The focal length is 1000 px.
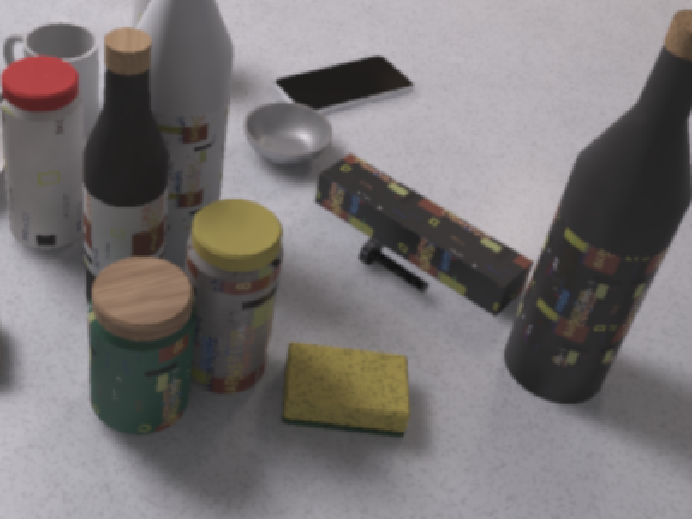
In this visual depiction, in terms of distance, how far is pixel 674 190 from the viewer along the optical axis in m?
0.644

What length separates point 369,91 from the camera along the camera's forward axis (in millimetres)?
1025

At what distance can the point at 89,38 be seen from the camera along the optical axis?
0.897 m

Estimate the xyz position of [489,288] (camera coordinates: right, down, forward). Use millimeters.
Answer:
(112, 22, 814)

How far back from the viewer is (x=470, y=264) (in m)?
0.816

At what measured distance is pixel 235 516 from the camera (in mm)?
655

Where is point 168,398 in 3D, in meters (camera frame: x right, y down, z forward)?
(-0.118, 0.092, 0.666)

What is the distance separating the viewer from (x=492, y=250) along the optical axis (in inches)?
32.76

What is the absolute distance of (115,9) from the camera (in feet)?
3.573

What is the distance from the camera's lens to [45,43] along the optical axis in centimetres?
90.2

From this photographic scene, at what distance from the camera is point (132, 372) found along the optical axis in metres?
0.636

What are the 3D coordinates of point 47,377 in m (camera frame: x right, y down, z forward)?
(-0.214, 0.085, 0.708)
